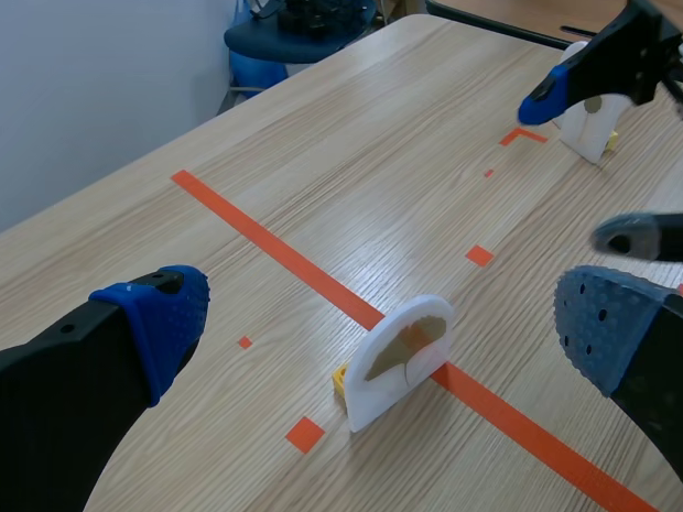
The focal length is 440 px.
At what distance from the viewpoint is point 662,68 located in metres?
0.246

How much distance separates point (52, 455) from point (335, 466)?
0.239 metres

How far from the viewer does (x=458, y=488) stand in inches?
10.41

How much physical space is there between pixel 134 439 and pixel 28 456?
0.894 ft

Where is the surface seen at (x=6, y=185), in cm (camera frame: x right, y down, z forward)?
(-64.6, -13.6, 84.0)

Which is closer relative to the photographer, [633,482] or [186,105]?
[633,482]

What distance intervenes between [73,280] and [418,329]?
32.6 centimetres

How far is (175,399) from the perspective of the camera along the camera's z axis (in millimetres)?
316

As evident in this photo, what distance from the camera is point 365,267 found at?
0.388m

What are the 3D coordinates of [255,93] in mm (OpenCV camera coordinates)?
(-398, -751, 2017)

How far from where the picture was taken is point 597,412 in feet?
0.948

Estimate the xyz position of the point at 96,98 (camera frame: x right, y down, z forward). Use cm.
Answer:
(-60.0, -38.6, 107.0)

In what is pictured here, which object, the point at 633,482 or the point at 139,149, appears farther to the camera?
the point at 139,149

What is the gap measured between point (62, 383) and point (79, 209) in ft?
1.521

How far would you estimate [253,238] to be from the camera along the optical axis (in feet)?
1.378

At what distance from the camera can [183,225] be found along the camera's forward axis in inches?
17.30

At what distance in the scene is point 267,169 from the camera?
19.36 inches

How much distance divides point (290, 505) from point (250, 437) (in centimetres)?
5.3

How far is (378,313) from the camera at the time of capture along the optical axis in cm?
35.4

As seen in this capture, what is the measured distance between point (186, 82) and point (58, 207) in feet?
3.944

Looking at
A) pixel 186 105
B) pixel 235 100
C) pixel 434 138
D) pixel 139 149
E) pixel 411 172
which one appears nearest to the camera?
pixel 411 172

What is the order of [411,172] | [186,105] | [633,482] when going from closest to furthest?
[633,482], [411,172], [186,105]

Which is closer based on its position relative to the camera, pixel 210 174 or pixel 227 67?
pixel 210 174
